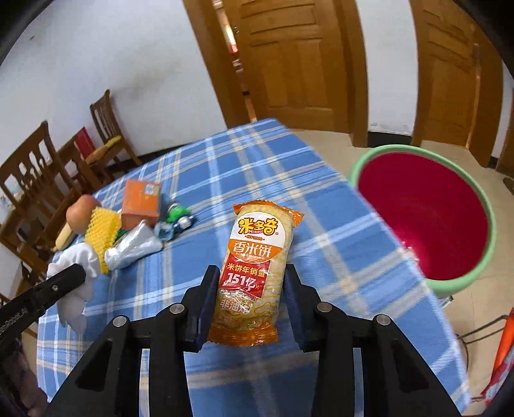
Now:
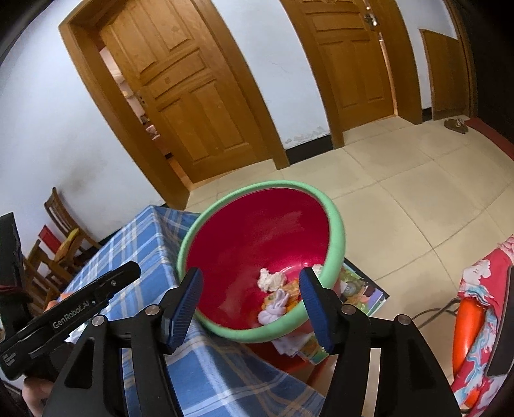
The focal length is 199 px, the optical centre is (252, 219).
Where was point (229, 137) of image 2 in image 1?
[316, 97]
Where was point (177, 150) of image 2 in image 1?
[255, 91]
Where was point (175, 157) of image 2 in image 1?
[250, 97]
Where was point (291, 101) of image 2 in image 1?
[391, 90]
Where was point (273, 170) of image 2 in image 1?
[349, 145]
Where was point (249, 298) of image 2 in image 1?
hidden
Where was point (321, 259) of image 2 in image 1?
[419, 242]
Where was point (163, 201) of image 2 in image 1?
hidden
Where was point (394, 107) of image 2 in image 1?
[467, 141]
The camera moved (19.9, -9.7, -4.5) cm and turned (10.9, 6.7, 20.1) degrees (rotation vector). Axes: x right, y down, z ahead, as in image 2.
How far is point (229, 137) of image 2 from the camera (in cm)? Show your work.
In image 1: (316, 97)
Lens distortion: too large to triangulate
Estimated depth: about 143.8 cm
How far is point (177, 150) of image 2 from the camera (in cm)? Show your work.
In image 1: (255, 91)
Lens distortion: too large to triangulate
Estimated depth: about 155.1 cm
